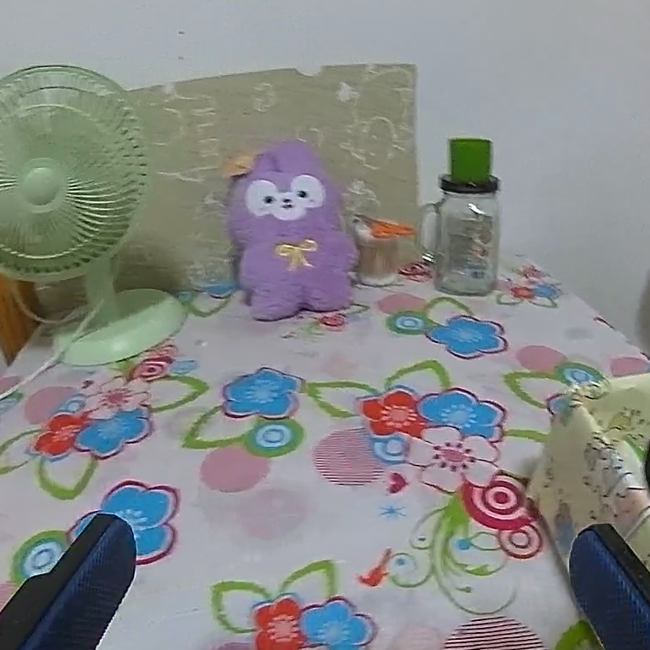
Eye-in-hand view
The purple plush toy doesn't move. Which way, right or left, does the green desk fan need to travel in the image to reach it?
right
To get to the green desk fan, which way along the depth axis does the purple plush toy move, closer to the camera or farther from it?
closer
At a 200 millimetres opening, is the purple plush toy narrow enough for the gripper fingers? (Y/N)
Y
